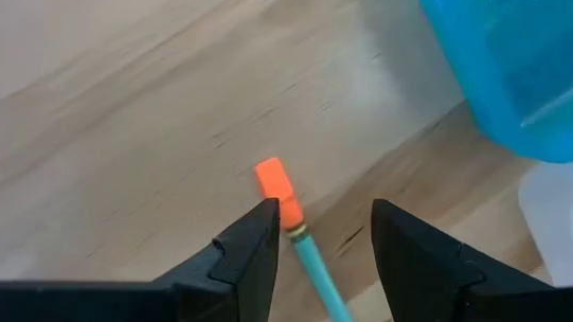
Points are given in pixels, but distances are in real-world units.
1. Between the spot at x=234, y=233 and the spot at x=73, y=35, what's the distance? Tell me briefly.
Somewhere around 88 millimetres.
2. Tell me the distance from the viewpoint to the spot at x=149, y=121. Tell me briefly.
The spot at x=149, y=121 sits about 120 millimetres away.
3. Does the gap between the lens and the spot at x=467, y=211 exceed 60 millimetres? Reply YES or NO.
YES.
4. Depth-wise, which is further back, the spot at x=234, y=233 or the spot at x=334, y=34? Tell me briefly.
the spot at x=334, y=34
